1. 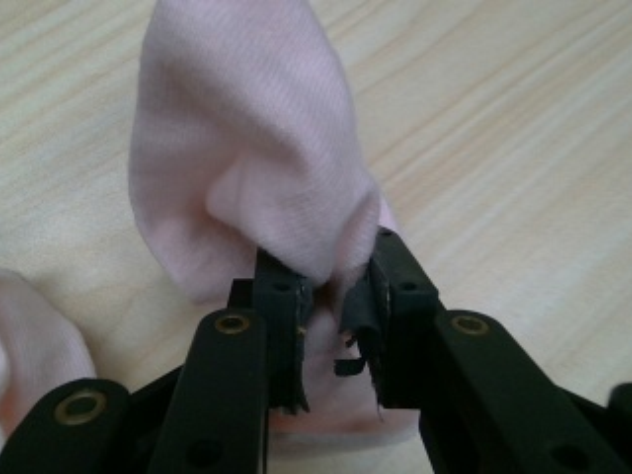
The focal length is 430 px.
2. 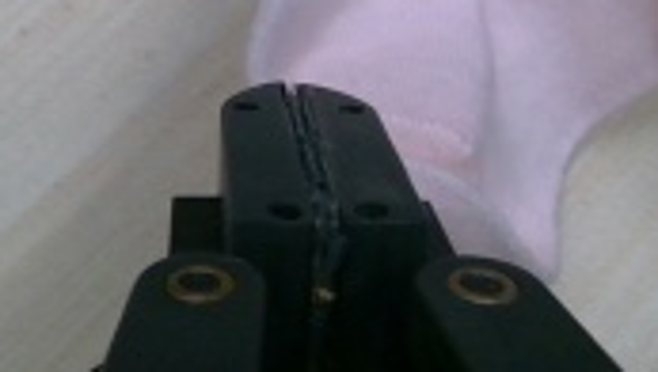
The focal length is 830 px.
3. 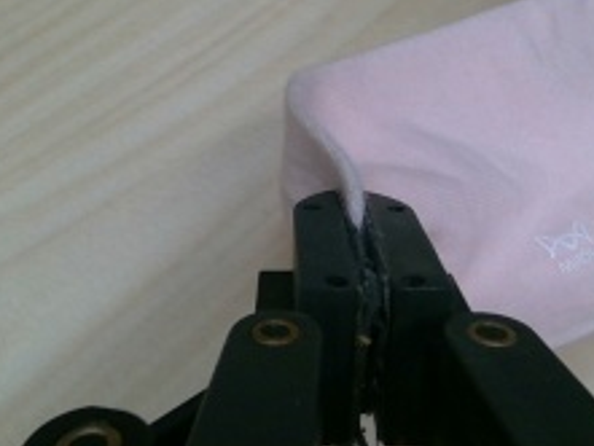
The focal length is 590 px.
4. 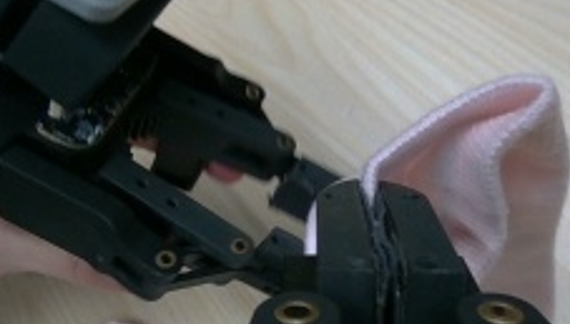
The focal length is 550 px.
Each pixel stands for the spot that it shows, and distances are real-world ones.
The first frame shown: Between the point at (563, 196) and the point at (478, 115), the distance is 0.038 metres.
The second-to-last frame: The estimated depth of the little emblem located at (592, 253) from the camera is 0.125 metres.
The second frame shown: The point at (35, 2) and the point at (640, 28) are 0.110 metres apart.
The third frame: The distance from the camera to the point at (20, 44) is 0.160 metres.
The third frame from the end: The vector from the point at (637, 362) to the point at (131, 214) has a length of 0.092 metres.
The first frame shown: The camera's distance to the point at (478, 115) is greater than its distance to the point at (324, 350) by 0.049 metres.
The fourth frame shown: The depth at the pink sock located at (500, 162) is 0.112 metres.
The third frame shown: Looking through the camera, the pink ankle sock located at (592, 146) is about 0.137 metres away.
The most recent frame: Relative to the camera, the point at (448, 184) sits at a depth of 0.124 metres.
